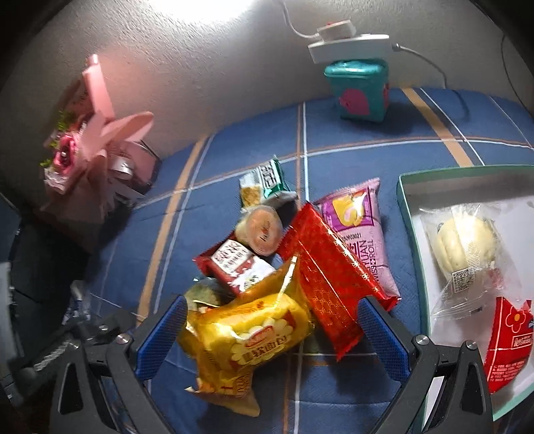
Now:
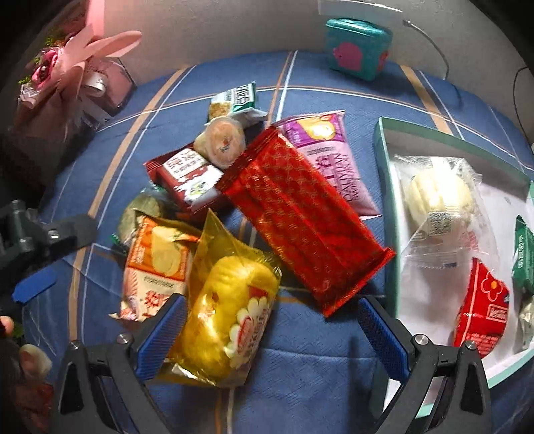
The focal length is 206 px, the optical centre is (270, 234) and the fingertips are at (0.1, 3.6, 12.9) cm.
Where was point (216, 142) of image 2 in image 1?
[256, 232]
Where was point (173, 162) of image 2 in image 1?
[220, 255]
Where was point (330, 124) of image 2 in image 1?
[359, 206]
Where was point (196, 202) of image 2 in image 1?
[251, 294]
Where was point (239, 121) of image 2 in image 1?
[272, 206]
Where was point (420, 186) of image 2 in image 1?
[444, 242]
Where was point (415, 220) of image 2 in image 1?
[443, 273]
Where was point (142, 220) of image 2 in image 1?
[204, 311]
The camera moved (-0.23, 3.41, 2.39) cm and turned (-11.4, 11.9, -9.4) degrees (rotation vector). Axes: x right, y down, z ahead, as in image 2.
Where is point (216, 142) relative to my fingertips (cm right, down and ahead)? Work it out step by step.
Same point in image 1: (256, 232)
Lens distortion: too large to triangulate
Estimated depth ≈ 15.5 cm
Right of the camera ≈ -4.5 cm
Down from the camera ≈ -7.7 cm
Offset = (right, down, depth) - fingertips = (-4.5, -7.7, 15.5) - (0.1, 3.6, 12.9) = (-4.6, -11.3, 2.6) cm
Between the fingers? no
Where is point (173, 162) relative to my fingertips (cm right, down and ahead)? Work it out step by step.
Same point in image 1: (220, 255)
Lens distortion: too large to triangulate
Estimated depth ≈ 15.6 cm
Right of the camera ≈ -8.4 cm
Down from the camera ≈ -6.3 cm
Offset = (right, down, depth) - fingertips = (-8.4, -6.3, 15.6) - (0.1, 3.6, 12.9) = (-8.5, -9.9, 2.7) cm
Between the fingers? no
